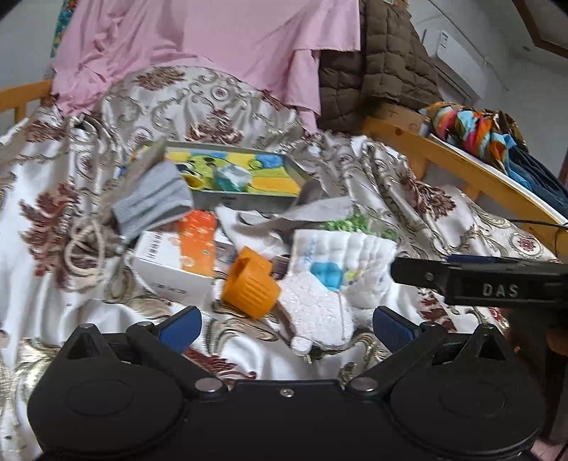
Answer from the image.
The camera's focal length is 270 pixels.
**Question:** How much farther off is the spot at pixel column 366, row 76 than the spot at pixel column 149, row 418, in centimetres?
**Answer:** 69.7

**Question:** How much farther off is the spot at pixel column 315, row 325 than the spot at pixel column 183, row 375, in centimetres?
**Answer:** 17.0

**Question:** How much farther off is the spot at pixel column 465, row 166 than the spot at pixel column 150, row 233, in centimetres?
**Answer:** 31.2

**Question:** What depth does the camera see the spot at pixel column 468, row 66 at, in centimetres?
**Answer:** 125.3

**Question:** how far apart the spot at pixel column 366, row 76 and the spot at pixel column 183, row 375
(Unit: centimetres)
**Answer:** 95.5

